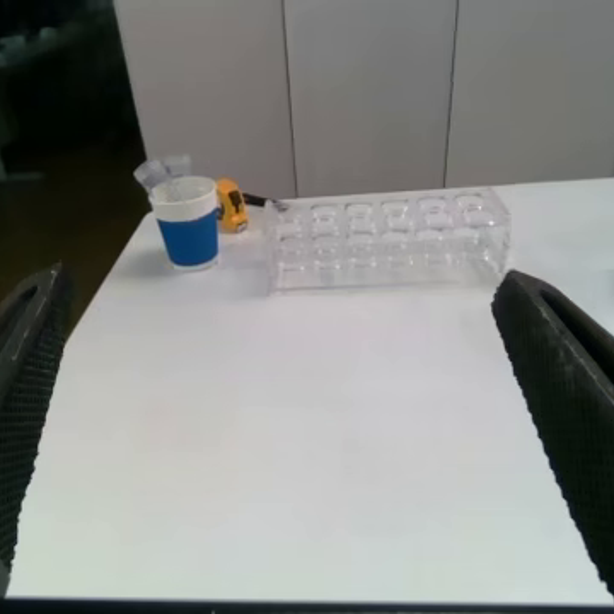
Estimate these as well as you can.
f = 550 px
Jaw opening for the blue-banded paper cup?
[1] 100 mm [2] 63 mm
2

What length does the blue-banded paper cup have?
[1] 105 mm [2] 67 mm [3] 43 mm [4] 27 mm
1

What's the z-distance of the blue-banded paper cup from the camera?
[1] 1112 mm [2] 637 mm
2

